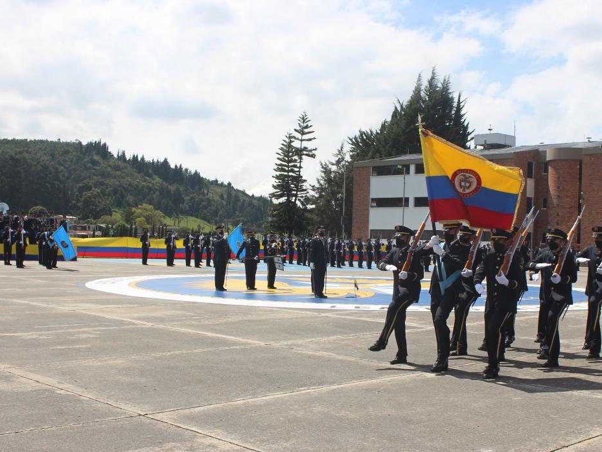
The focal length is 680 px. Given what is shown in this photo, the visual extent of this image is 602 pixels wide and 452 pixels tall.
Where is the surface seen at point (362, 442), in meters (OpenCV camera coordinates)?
(0.50, 1.75, 5.50)

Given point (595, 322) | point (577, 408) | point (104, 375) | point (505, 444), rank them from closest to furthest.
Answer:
point (505, 444), point (577, 408), point (104, 375), point (595, 322)

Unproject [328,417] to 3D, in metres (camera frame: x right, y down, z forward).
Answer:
(0.25, 1.76, 6.25)

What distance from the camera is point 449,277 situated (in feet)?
29.2

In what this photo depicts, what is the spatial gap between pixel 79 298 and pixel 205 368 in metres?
9.25

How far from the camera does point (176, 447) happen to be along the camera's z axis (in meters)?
5.30

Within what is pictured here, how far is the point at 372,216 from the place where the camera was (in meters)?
69.0

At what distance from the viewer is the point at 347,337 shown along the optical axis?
37.6 feet

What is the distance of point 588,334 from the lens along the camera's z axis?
33.1 feet

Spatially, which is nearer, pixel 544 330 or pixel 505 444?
pixel 505 444

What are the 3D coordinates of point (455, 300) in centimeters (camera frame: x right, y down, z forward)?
(207, 100, 903)

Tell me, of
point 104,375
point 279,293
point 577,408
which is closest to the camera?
point 577,408

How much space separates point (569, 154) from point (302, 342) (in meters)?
51.8

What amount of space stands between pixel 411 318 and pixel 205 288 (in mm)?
8446

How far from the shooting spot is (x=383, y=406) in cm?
670

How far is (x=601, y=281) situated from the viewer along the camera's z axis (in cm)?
1063

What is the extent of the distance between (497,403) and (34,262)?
3077cm

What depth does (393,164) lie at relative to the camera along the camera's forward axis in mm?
67960

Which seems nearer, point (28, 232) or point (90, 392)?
point (90, 392)

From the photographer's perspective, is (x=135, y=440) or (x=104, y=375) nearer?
(x=135, y=440)

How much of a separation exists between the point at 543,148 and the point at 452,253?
6127cm

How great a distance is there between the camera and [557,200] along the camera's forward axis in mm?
56833

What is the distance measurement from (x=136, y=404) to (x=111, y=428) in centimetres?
88
